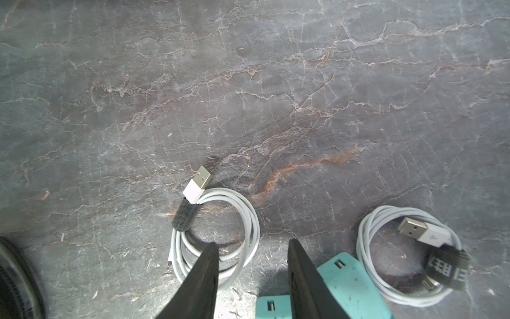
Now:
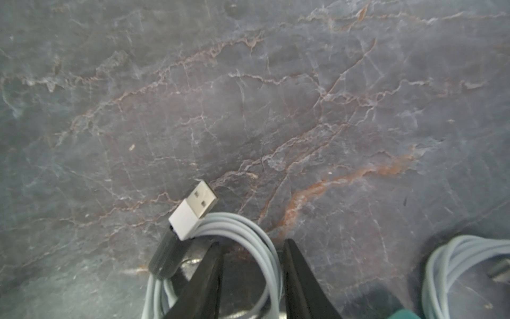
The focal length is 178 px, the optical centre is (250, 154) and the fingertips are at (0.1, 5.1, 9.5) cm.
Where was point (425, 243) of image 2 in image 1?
[361, 210]
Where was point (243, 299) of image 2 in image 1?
[235, 238]
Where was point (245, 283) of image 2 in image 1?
[237, 227]
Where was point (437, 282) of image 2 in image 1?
[364, 235]
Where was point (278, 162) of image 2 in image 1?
[264, 150]
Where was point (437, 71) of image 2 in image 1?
[374, 96]
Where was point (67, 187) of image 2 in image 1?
[126, 157]
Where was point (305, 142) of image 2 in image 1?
[283, 138]
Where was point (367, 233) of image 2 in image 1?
[321, 200]
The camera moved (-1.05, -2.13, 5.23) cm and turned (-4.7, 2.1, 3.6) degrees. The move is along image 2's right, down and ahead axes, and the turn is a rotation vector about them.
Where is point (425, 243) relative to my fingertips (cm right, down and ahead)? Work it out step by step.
In image 1: (361, 210)
Lens distortion: small
Without the rotation = (361, 210) rotated by (4.7, -2.1, -3.6) degrees = (353, 187)
Shift in x = 353 - 425 = -72 px
Pixels from centre = 353 - 250 = 103 px
Depth = (focal length * move right - pixels from centre * move ahead) / shift = (178 * (-1.05) - 103 * 5.23) / (-72) = (-186.9 - 538.69) / (-72) = -725.59 / (-72) = 10.1 cm
Right of the camera ≈ 9.9 cm
Down from the camera ≈ 4.7 cm
Offset = (right, down, depth) - fingertips = (9.9, 4.7, 10.1) - (0.1, 5.1, 9.5) = (9.8, -0.4, 0.6) cm
Would the fingertips close on that exact spot? no
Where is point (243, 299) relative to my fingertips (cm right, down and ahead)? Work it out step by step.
In image 1: (235, 238)
Lens distortion: small
Without the rotation = (235, 238) rotated by (4.7, -2.1, -3.6) degrees = (234, 222)
Shift in y = 222 - 299 = -77 px
Pixels from centre = 222 - 154 = 68 px
Depth = (focal length * move down - pixels from centre * move ahead) / shift = (178 * (-2.13) - 68 * 5.23) / (-77) = (-379.14 - 355.64) / (-77) = -734.78 / (-77) = 9.5 cm
Right of the camera ≈ -0.4 cm
Down from the camera ≈ 7.2 cm
Offset = (right, down, depth) - fingertips = (-0.4, 7.2, 9.5) - (0.1, 5.1, 9.5) = (-0.5, 2.1, 0.0) cm
Would the fingertips close on that exact spot? no
